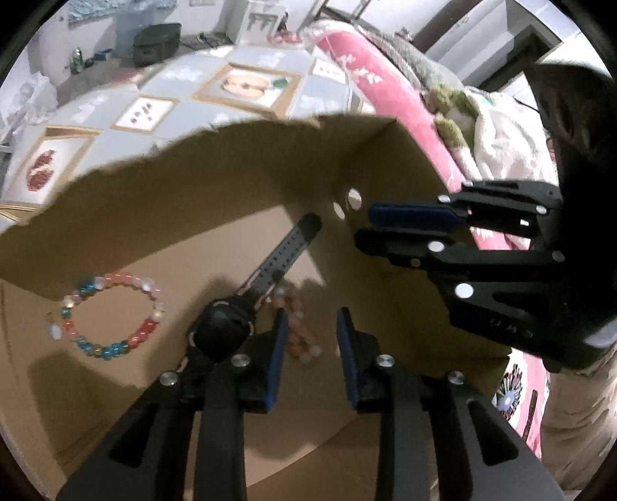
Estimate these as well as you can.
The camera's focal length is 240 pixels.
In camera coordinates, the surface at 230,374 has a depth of 3 in.
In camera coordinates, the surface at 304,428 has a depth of 7 in.
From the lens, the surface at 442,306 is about 7 in away.
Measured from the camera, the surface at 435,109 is 15 in away.
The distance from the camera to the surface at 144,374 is 5 in.
